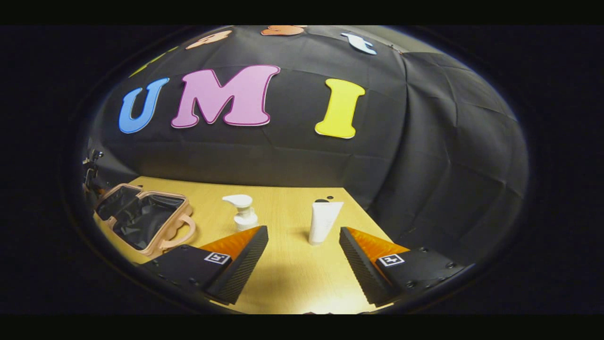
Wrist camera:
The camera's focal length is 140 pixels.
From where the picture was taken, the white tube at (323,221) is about 28.8 cm away.
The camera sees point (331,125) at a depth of 45.6 cm.
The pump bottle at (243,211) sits 23.9 cm from the camera.
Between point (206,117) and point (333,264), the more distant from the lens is point (206,117).
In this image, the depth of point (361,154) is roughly 55.0 cm.
